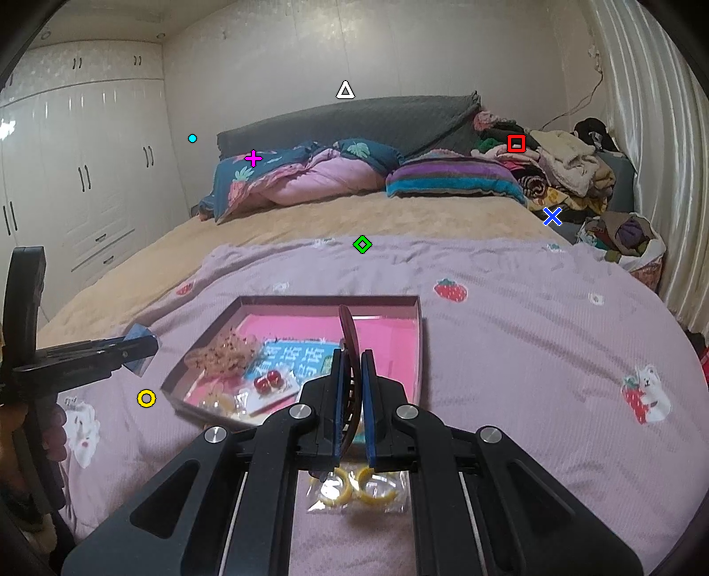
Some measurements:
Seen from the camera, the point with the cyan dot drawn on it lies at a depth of 2.06 m.
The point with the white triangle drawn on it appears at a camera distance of 1.72 m.
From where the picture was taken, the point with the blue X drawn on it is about 1.20 m away.
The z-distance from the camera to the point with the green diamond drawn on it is 0.64 m.
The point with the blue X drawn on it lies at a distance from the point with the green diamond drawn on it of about 1.30 m.
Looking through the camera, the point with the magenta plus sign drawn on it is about 1.26 m away.
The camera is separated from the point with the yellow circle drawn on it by 0.29 m.
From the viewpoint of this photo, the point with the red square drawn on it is 1.26 m away.
